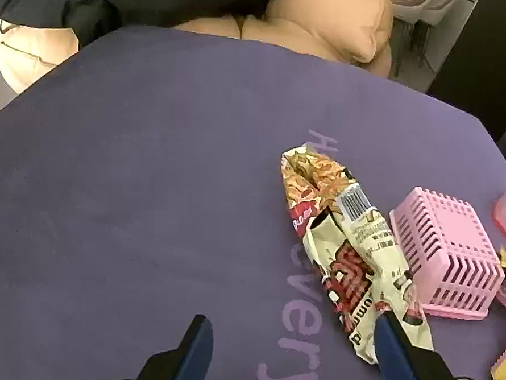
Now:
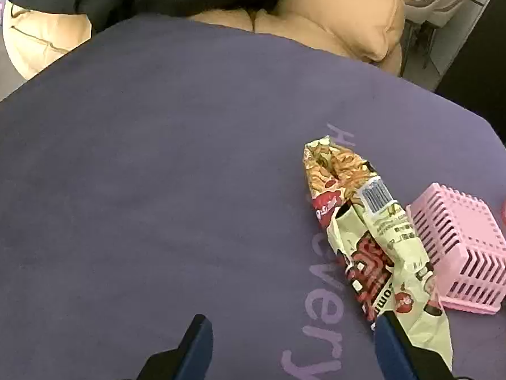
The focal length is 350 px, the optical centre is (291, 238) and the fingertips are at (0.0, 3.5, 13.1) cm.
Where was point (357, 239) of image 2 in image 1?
[335, 248]
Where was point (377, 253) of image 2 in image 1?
[356, 262]
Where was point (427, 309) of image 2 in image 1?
[406, 318]
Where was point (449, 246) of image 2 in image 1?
[431, 252]
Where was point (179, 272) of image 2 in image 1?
[160, 287]
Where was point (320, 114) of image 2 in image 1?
[303, 121]
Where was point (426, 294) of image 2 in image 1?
[405, 304]
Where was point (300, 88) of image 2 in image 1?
[284, 95]
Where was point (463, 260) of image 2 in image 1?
[444, 267]
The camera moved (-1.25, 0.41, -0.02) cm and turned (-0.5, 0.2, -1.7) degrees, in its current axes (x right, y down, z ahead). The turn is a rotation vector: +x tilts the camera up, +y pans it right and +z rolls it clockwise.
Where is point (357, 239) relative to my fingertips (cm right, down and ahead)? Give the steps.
In image 1: (335, 248)
Lens distortion: small
With the camera's turn undone = (335, 248) rotated by (0.5, -0.2, 1.7) degrees = (333, 246)
Shift in x = 333 - 357 = -24 px
Pixels from centre = 333 - 291 = 42 px
Depth = (focal length * move right - pixels from centre * move ahead) / shift = (350 * (-1.25) - 42 * (-0.02)) / (-24) = (-437.5 - (-0.84)) / (-24) = -436.66 / (-24) = 18.2 cm
Right of the camera = (x - centre x) * depth / focal length = (357 - 291) * 18.2 / 350 = 3.4 cm
Down from the camera = (y - centre y) * depth / focal length = (239 - 238) * 18.2 / 350 = 0.1 cm
From the fingertips = (right, down, depth) - fingertips = (3.4, 0.1, 18.2) - (0.0, 3.5, 13.1) = (3.4, -3.4, 5.1) cm
If I closed now, would that point be between the fingertips? no
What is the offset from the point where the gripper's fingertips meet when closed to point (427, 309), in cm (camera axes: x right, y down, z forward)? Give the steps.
In image 1: (406, 318)
Lens distortion: too large to triangulate
Depth ~ 15.6 cm
Right of the camera ~ 6.5 cm
Down from the camera ~ 3.4 cm
From the fingertips = (right, down, depth) - fingertips = (6.5, 3.4, 15.6) - (0.0, 3.5, 13.1) = (6.5, -0.1, 2.5) cm
If I closed now, would that point be between the fingertips? no
